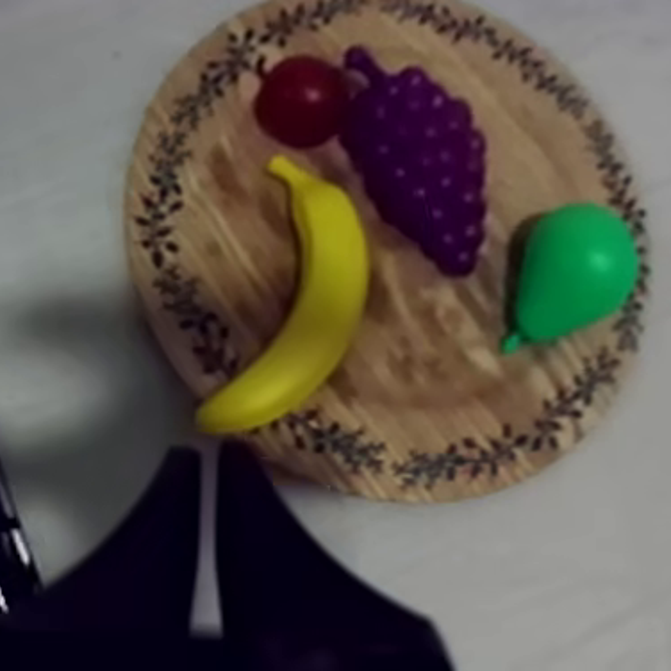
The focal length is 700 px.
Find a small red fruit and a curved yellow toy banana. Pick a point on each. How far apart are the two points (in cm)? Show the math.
Small red fruit: at (300, 99), depth: about 33.3 cm
Curved yellow toy banana: at (316, 295), depth: about 31.4 cm
Offset in the image plane: about 10.1 cm
Depth offset = 33.3 - 31.4 = 1.9 cm
Distance = sqrt(offset in the image plane^2 + depth offset^2) = sqrt(10.1^2 + 1.9^2) = 10.3 cm
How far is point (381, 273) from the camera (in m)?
0.355
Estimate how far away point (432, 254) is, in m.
0.347
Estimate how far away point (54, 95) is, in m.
0.359
